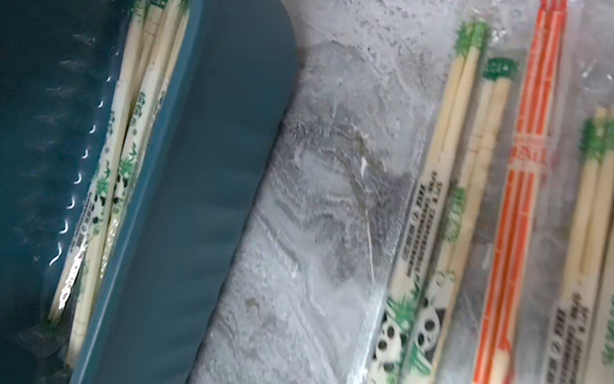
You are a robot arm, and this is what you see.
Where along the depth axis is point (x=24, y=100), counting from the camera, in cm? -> 27.2cm
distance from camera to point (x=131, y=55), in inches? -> 10.6in
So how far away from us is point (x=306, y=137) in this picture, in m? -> 0.198m
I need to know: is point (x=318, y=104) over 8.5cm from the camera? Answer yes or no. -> yes
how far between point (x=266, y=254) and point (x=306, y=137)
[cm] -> 5.2cm
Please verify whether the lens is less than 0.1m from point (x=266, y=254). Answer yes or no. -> no
